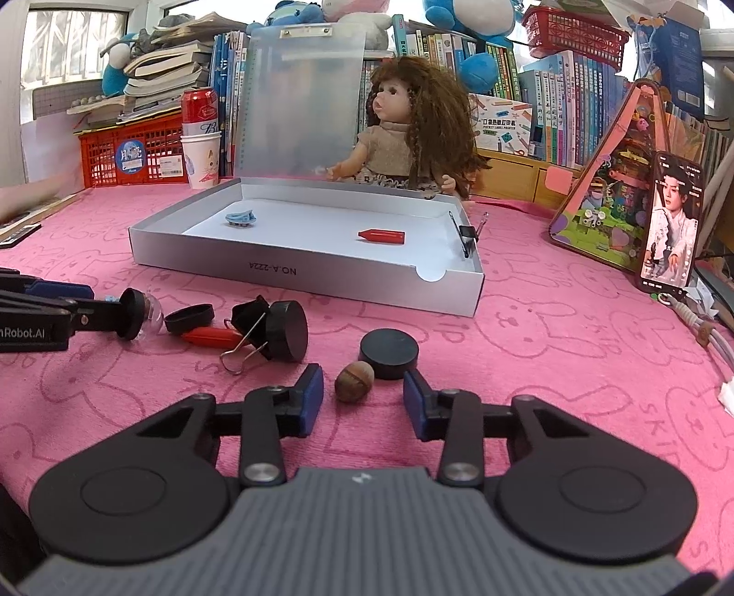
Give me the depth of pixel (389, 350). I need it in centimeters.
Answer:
Pixel (389, 350) sits about 18.8 cm away.
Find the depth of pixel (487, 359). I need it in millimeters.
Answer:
Somewhere near 201 mm.
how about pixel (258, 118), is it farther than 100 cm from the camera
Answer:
Nope
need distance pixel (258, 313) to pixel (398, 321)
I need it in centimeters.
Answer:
I'd say 9.7 cm.
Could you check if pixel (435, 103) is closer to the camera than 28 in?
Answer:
Yep
